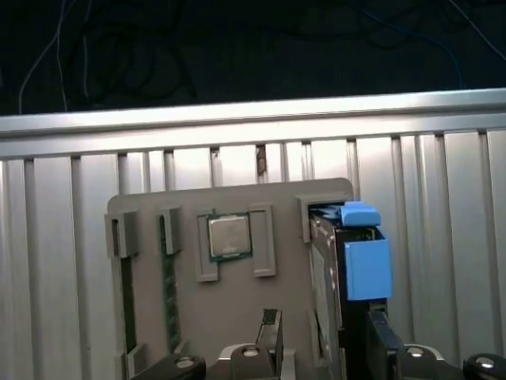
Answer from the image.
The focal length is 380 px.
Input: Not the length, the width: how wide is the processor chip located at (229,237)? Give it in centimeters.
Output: 3.4
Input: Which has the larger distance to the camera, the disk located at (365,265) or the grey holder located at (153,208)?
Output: grey holder
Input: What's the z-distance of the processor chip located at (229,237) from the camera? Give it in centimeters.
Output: 30.8
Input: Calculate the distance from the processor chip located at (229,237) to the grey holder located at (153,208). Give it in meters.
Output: 0.070
